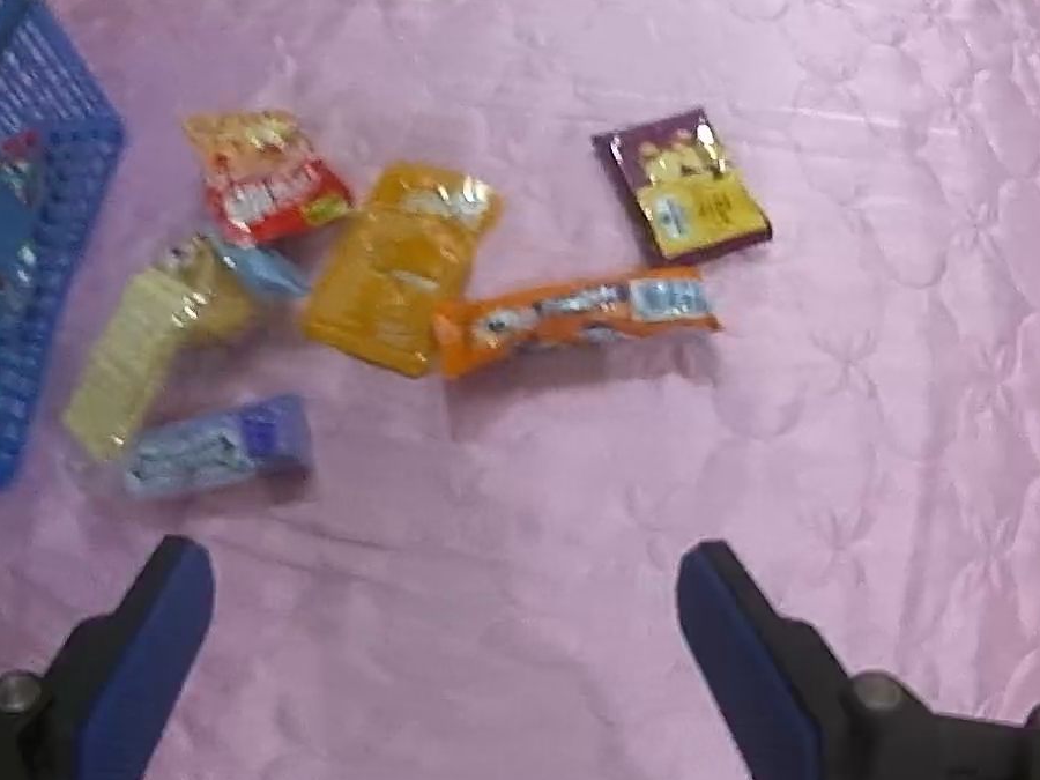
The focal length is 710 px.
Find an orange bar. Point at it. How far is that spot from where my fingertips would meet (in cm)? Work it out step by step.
Where the fingertips would meet: at (449, 552), depth ≈ 12.9 cm
Orange bar: at (574, 310), depth ≈ 25.2 cm
Forward = object depth - fingertip depth = 25.2 - 12.9 = 12.3 cm
Right of the fingertips ≈ 4.6 cm
Down from the fingertips ≈ -5.3 cm
Straight-line distance = sqrt(forward^2 + right^2 + down^2) = sqrt(12.3^2 + 4.6^2 + (-5.3)^2) = 14.2 cm
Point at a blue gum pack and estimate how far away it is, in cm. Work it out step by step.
Position in the image: (222, 448)
Edges: (209, 413), (223, 489)
Apparent size = sqrt((223 - 209)^2 + (489 - 413)^2) = 77 px
True size ≈ 3.1 cm
Distance = focal length * true size / apparent size = 710 * 3.1 / 77 = 28.6 cm
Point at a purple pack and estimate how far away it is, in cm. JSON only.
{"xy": [681, 186], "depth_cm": 27.0}
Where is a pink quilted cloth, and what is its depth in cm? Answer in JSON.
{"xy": [962, 267], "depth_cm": 24.9}
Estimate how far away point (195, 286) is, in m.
0.279
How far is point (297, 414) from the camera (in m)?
0.271
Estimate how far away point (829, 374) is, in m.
0.248
